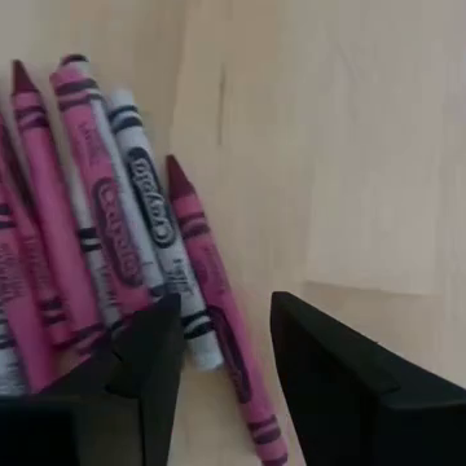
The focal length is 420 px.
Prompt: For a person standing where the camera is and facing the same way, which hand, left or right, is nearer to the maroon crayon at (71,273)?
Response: left

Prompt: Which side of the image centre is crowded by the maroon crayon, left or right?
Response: left

